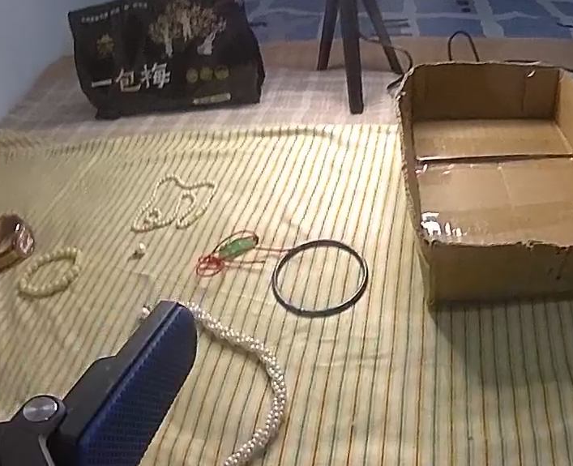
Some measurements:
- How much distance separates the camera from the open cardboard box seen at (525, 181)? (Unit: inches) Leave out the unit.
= 15.7
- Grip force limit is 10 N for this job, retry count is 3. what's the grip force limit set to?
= The grip force limit is 10 N.
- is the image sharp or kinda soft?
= It's a bit soft and grainy, with fine details smeared.
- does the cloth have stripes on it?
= Yes, thin stripes.
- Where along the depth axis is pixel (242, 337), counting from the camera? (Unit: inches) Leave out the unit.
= 13.2
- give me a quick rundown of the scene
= Several pieces of jewelry, including beaded strands, a dark ring-shaped bangle and a green piece on red cord, are spread over a striped cloth. An open cardboard box sits on the right, and a black bag with printed lettering is at the back left. A blue and black gripper finger reaches in from the lower left.
